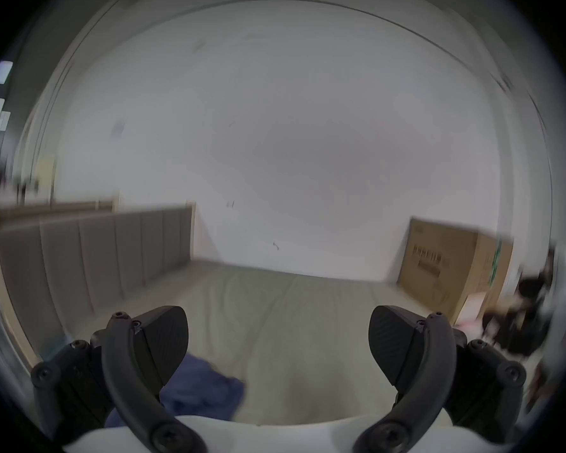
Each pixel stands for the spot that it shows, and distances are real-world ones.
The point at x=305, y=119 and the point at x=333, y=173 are 401 millimeters apart.
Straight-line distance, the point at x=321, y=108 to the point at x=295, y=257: 1003 millimeters.
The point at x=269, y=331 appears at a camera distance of 574 millimeters.
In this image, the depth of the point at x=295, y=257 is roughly 1140 millimeters.
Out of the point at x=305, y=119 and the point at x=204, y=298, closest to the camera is the point at x=204, y=298.
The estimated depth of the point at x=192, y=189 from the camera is 1147 millimeters.
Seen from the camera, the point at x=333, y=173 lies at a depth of 1068 millimeters.
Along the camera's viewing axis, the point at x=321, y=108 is 1020 millimeters out.
